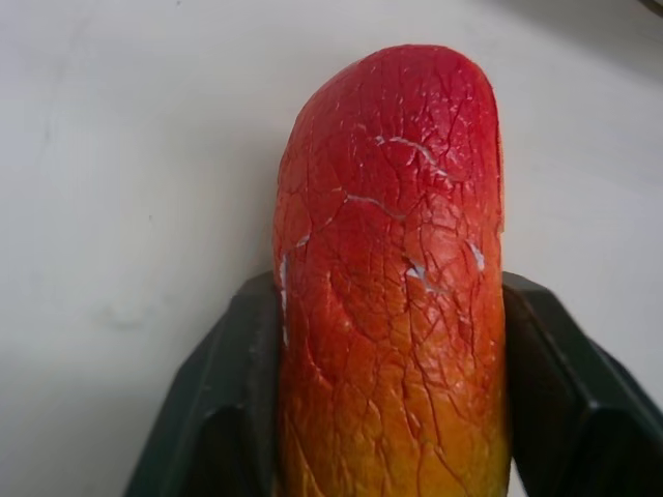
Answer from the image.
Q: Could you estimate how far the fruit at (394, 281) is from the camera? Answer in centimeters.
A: 7 centimeters
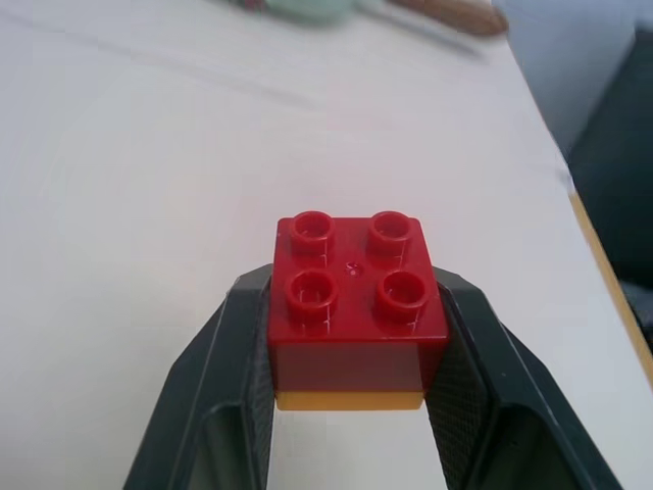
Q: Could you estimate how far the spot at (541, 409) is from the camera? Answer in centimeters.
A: 6 centimeters
